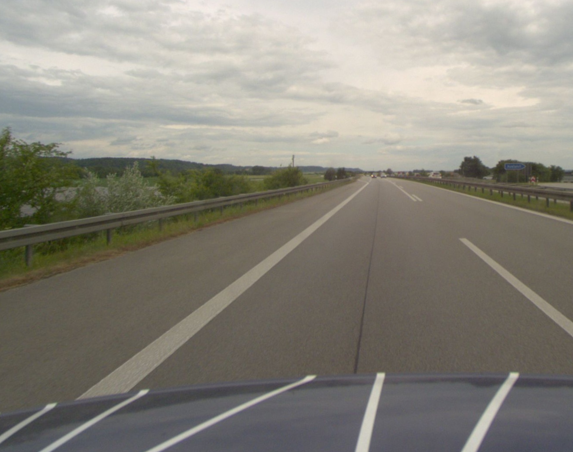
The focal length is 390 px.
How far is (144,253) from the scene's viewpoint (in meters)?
9.66

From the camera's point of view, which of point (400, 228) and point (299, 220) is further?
point (299, 220)

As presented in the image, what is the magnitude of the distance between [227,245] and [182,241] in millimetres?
1502

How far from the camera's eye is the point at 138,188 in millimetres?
17329

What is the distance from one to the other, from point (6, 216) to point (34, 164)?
153 centimetres

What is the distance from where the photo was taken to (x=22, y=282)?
7.39 metres

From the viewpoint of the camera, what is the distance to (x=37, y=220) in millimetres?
13050

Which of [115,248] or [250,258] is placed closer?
[250,258]

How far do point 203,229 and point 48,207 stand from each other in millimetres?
4164

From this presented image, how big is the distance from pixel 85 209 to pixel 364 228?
10389mm

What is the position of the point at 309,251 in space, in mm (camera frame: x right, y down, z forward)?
(592, 527, 8610)

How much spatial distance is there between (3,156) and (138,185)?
5.46 meters

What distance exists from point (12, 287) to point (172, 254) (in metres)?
2.77

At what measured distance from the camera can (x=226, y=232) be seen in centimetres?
1218

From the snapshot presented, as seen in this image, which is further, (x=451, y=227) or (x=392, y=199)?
(x=392, y=199)

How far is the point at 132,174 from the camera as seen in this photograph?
717 inches

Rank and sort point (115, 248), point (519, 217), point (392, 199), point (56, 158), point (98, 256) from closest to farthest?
point (98, 256), point (115, 248), point (519, 217), point (56, 158), point (392, 199)

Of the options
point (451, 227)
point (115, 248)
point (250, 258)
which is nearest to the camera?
point (250, 258)

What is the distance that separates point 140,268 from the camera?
817cm

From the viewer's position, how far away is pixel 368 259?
750 cm

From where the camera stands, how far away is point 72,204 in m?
13.5

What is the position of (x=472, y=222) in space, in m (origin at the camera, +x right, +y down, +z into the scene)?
(6.03, -0.05, 11.81)

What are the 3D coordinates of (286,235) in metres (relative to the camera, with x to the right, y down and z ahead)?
(0.12, 0.25, 11.02)
